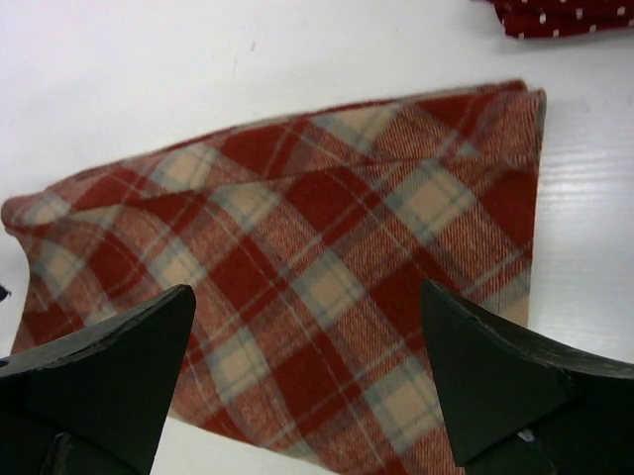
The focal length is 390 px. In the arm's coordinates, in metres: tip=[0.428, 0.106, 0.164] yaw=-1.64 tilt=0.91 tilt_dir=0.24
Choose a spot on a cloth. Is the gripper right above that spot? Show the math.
Cloth: at (307, 225)
Spot straight below the gripper: (377, 265)
Offset right in the picture ≈ -0.048 m
Offset up in the picture ≈ 0.028 m
Picture right, in the arm's axes = (cos(yaw), sin(yaw)) = (cos(-1.64), sin(-1.64)) = (-0.069, -0.998)
Picture up, in the arm's axes = (-sin(yaw), cos(yaw)) = (0.998, -0.069)
Move = offset right × picture right + offset up × picture up = -0.048 × (-0.069, -0.998) + 0.028 × (0.998, -0.069) = (0.031, 0.046) m
Target = tip + move = (0.428, 0.106) + (0.031, 0.046) = (0.459, 0.152) m
Length of the move = √(0.031² + 0.046²) = 0.055 m
Lined up (within 0.02 m)? 0.055 ≥ 0.02, so no
